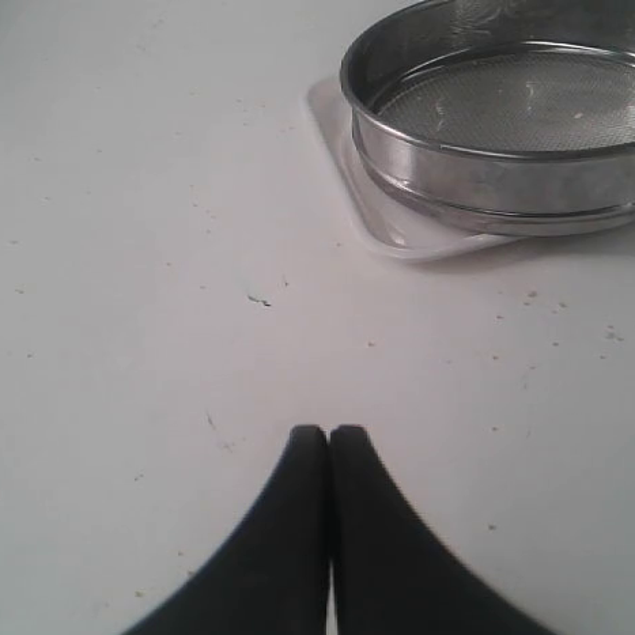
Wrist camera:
> If the wrist turned the camera away from the sieve, would it be turning left or right? Format: JSON
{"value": "left"}
> In the picture, is moving to the sieve from the centre a move towards or away from the left edge? Format: JSON
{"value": "away from"}
